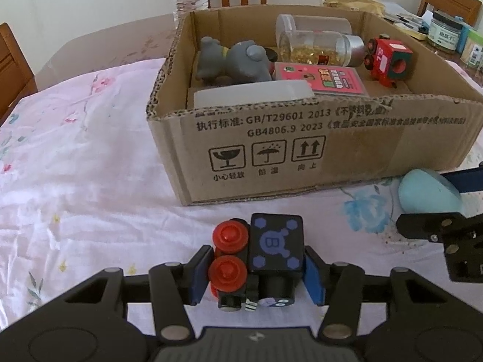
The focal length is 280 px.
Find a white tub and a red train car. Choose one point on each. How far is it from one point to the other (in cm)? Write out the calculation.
White tub: at (252, 95), depth ~ 17.7 cm
Red train car: at (389, 58), depth ~ 22.8 cm
Gap across the image ~ 14.9 cm
Depth gap = 22.8 - 17.7 = 5.1 cm
Straight-line distance = sqrt(gap across the image**2 + depth gap**2) = sqrt(14.9**2 + 5.1**2) = 15.7 cm
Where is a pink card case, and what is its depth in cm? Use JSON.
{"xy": [320, 79], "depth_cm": 24.0}
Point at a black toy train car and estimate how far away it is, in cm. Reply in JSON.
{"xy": [276, 245], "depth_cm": 13.5}
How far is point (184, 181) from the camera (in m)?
0.17
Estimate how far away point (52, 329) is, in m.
0.05
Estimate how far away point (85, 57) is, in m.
0.39
